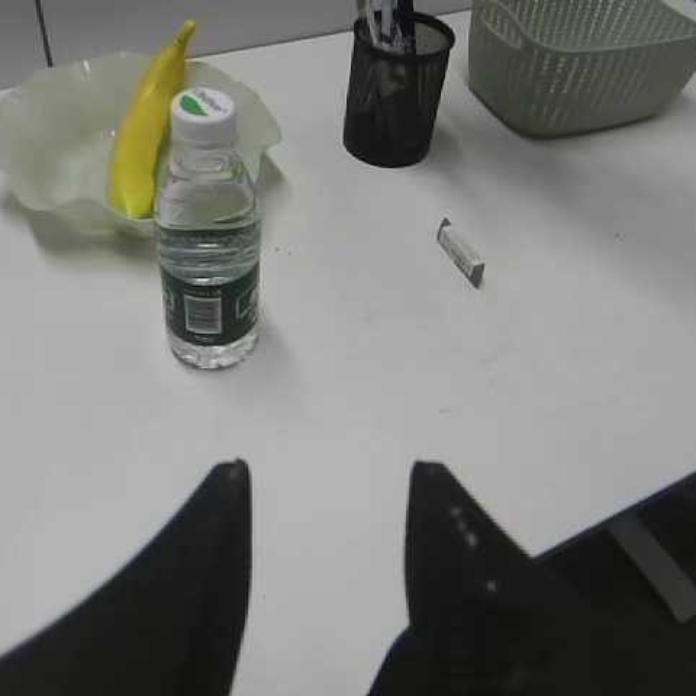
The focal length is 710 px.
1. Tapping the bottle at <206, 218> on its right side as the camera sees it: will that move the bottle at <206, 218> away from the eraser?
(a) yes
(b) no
a
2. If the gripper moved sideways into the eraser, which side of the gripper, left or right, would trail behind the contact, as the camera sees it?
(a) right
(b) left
b
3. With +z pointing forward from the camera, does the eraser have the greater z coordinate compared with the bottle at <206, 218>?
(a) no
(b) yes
b
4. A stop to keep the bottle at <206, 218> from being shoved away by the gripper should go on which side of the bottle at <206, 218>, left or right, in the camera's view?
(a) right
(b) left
b
